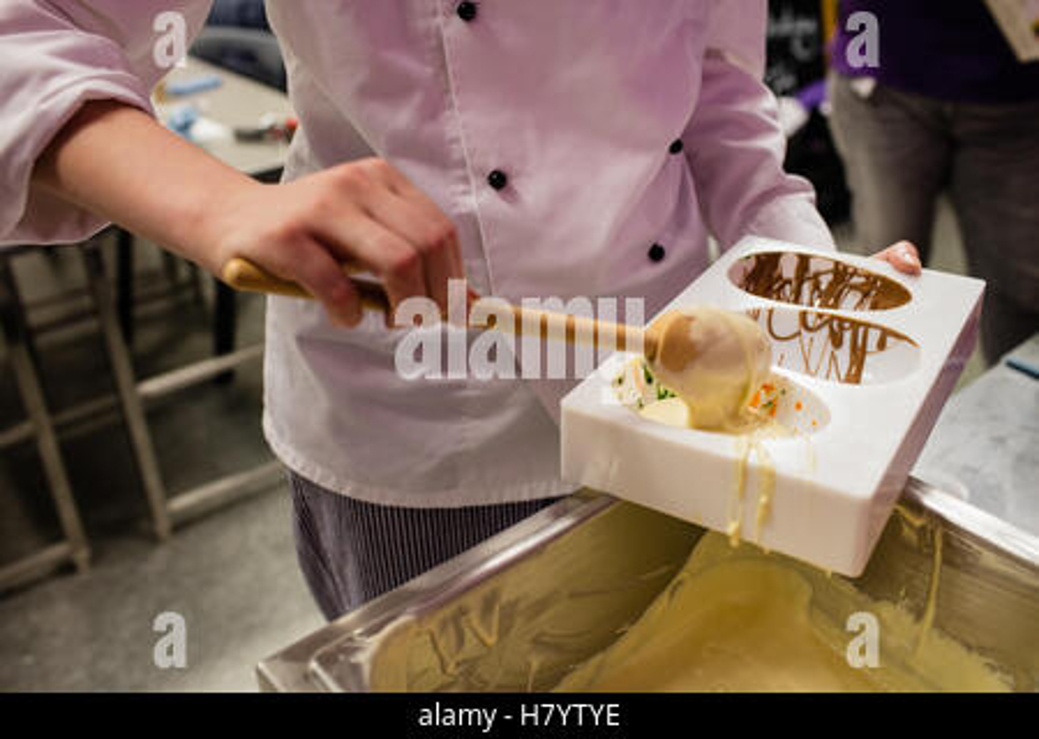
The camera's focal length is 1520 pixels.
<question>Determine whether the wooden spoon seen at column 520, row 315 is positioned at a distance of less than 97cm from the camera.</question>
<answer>Yes.</answer>
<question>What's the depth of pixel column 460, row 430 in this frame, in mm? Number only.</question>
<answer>919</answer>
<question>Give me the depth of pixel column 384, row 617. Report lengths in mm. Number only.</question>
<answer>740</answer>
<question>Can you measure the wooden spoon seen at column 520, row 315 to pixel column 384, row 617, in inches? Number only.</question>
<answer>6.4</answer>
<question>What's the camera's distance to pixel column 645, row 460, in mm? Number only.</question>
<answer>753</answer>
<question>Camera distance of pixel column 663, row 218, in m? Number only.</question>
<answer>0.941</answer>
